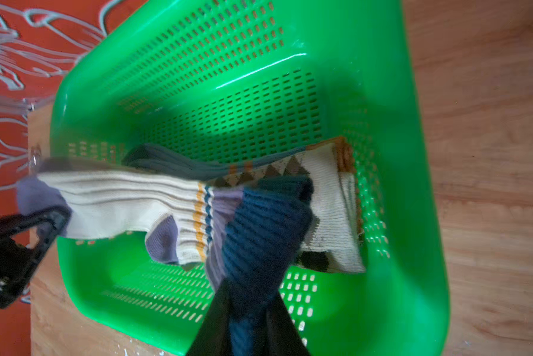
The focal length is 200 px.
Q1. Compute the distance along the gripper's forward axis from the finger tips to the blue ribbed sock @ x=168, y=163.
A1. 185 mm

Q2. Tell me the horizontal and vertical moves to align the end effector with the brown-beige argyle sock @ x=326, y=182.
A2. 59 mm to the right, 15 mm up

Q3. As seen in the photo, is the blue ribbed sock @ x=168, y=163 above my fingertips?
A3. yes

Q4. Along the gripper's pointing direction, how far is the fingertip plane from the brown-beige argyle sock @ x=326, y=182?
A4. 71 mm

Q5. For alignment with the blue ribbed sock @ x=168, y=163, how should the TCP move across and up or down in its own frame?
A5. 109 mm to the left, 21 mm down

